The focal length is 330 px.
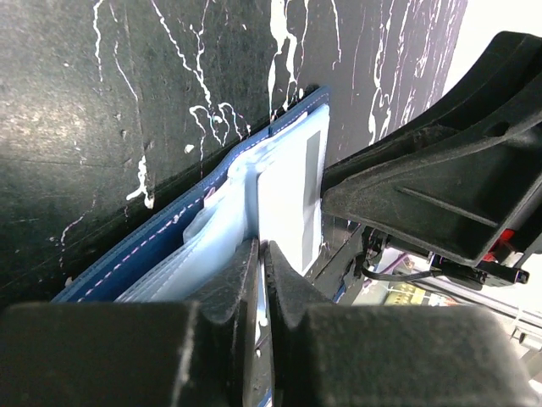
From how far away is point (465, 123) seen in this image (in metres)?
0.167

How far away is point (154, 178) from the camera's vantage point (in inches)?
3.79

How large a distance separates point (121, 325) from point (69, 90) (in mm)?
59

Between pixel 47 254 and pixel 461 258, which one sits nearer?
pixel 47 254

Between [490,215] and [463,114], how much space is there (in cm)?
5.2

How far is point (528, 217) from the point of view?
155mm

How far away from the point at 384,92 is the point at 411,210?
0.145m

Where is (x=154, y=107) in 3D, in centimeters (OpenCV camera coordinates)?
(-3.0, -2.6, 8.9)

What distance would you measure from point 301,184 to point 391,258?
0.398 meters

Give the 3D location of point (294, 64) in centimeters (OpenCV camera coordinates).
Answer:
(1.2, -6.0, 14.1)

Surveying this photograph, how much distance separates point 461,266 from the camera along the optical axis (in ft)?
1.240

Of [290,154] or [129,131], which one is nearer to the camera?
[129,131]

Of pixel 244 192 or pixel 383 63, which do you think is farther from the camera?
pixel 383 63

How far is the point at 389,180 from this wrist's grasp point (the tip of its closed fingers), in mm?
67

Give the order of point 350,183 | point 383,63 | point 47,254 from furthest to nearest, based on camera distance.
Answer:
point 383,63 → point 350,183 → point 47,254

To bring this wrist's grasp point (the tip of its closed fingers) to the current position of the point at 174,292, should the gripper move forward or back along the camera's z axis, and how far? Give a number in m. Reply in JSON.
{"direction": "back", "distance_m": 0.049}

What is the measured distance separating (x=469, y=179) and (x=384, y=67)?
0.430 ft

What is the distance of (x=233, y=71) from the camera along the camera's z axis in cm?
11.1

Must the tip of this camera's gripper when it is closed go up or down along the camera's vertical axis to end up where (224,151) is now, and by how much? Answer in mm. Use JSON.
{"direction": "up", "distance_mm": 38}

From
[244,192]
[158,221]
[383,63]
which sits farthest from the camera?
[383,63]

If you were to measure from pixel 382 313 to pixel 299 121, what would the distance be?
0.131 m

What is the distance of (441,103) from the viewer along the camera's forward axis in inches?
6.78

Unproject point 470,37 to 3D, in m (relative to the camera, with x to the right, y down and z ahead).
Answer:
(0.334, -0.273, 0.533)

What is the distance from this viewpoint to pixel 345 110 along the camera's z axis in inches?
8.14

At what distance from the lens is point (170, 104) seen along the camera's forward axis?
0.306 feet

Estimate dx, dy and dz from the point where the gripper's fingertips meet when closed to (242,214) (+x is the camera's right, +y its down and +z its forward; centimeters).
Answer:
(-0.7, -1.6, -1.9)

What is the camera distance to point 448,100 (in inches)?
6.71
